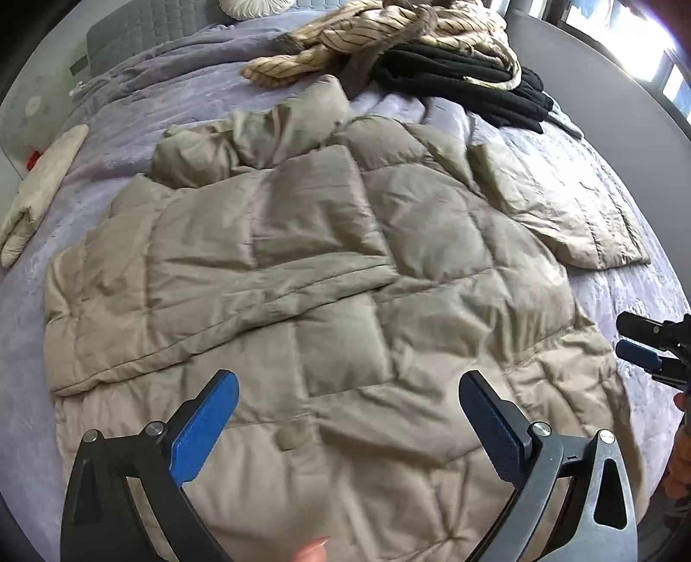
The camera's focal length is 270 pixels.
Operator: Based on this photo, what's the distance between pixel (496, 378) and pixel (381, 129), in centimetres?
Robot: 25.2 centimetres
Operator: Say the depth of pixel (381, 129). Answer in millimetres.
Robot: 238 millimetres
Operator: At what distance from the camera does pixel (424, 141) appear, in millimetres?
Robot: 242 millimetres
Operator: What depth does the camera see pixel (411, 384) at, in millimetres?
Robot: 156 millimetres
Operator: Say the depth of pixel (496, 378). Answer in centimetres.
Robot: 16.1 centimetres
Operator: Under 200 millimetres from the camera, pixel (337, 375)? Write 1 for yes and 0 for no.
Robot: 1
